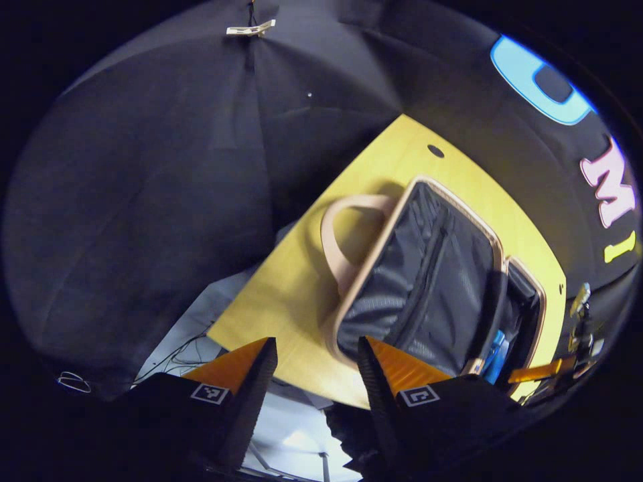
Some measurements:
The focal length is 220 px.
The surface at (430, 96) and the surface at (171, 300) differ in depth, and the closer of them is the surface at (430, 96).
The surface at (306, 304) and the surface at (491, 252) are 35 centimetres apart.
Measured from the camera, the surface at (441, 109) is 42 centimetres away.
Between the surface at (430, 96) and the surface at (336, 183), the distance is 44 centimetres.
